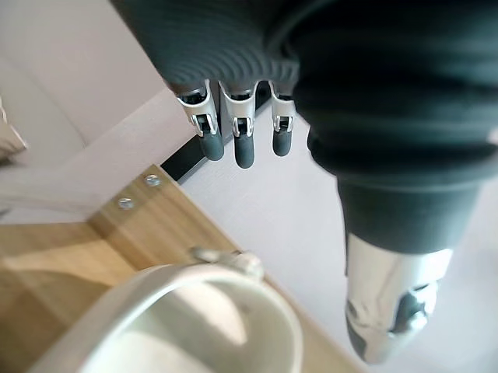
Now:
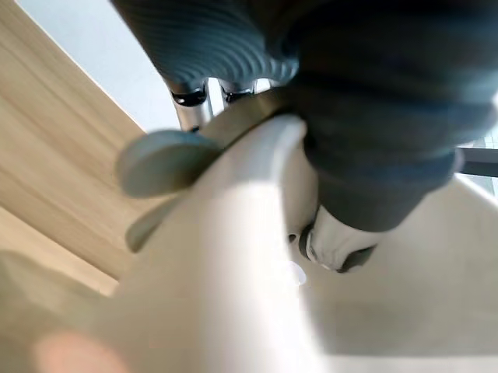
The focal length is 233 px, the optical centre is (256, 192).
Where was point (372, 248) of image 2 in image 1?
on the gripper
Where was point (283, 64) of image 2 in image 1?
on the gripper
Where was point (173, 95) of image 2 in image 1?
on the gripper
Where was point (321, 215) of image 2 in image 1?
on the gripper
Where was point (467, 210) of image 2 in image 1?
out of view
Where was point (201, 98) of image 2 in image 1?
on the gripper
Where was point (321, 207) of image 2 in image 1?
on the gripper
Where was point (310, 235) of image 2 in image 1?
on the gripper
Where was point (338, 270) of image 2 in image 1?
on the gripper
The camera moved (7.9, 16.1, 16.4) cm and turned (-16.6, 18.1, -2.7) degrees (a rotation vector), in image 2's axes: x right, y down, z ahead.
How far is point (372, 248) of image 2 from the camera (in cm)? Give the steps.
In image 1: it moves with the camera, so can't triangulate
Estimated depth ~ 7.0 cm
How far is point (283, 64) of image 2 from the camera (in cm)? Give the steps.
In image 1: it moves with the camera, so can't triangulate
Estimated depth ~ 6.8 cm
